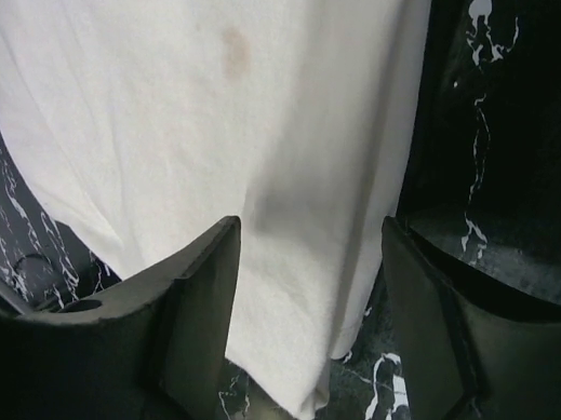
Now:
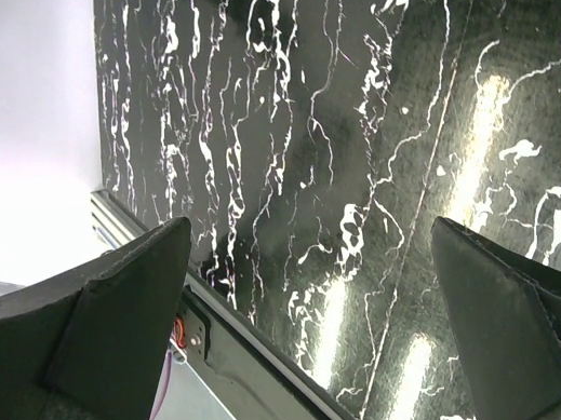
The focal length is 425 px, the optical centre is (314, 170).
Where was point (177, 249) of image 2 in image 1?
on the gripper
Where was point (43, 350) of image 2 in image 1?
on the gripper
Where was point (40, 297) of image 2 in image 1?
on the gripper
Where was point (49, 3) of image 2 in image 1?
out of view
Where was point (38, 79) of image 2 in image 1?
out of view
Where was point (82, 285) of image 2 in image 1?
on the gripper
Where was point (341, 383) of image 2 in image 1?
out of view
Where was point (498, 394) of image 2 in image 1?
on the gripper
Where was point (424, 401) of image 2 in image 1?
out of view
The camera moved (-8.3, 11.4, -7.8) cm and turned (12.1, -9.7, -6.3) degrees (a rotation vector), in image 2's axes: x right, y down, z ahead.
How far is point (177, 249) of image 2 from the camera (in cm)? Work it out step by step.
In image 1: it moves with the camera, so can't triangulate
Depth ≈ 13.4 cm
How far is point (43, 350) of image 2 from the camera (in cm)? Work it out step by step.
In image 1: it moves with the camera, so can't triangulate
Depth ≈ 6.9 cm
